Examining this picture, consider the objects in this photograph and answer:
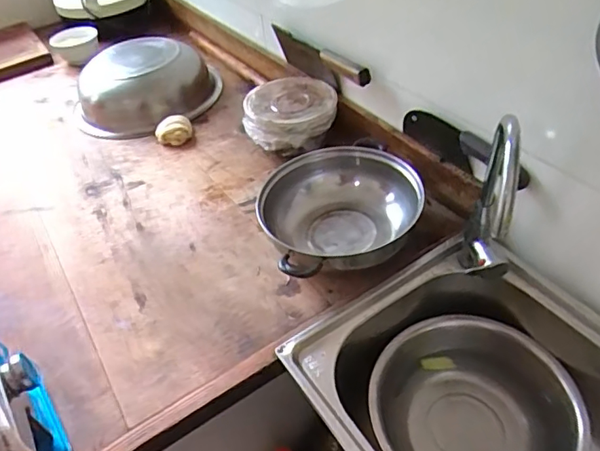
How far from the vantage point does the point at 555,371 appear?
706 millimetres

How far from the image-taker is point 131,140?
113.1 cm

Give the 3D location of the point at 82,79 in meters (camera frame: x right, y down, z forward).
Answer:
(-0.576, -0.385, 1.351)

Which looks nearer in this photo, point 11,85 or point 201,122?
point 201,122

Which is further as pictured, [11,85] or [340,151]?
[11,85]

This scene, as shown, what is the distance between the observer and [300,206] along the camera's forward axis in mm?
893

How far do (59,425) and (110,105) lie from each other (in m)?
0.742

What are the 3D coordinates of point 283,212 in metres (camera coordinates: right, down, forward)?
(-0.026, -0.021, 0.835)

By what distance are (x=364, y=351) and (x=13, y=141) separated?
0.962m

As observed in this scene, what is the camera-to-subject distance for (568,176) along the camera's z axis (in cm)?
66.0

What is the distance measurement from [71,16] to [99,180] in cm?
80.1

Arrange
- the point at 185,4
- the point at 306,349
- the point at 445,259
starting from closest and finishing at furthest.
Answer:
the point at 306,349, the point at 445,259, the point at 185,4

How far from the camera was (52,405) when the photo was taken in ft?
2.140

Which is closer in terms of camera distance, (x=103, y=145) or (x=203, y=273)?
(x=203, y=273)

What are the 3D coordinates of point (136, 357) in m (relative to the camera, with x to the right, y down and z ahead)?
(-0.231, 0.186, 0.722)

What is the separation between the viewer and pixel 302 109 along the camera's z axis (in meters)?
1.013

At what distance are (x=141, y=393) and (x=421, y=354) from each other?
432mm

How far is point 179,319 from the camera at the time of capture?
0.763 meters

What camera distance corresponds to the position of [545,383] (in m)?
0.731

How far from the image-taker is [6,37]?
4.898 feet

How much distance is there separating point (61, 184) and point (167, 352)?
1.659 feet

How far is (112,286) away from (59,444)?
0.840ft

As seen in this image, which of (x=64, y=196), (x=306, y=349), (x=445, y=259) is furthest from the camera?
(x=64, y=196)
